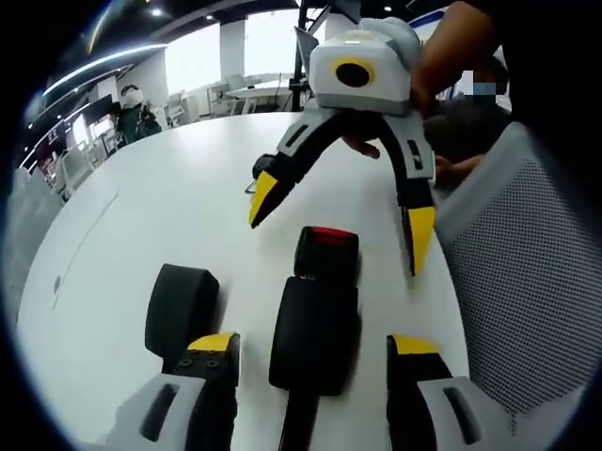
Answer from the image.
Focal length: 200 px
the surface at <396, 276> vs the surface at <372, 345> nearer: the surface at <372, 345>
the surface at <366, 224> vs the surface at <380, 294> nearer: the surface at <380, 294>
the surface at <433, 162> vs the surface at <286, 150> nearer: the surface at <433, 162>
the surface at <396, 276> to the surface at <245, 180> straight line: 220 mm
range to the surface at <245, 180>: 254 mm
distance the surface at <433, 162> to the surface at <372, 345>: 145 mm
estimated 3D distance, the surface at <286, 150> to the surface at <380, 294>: 146 mm
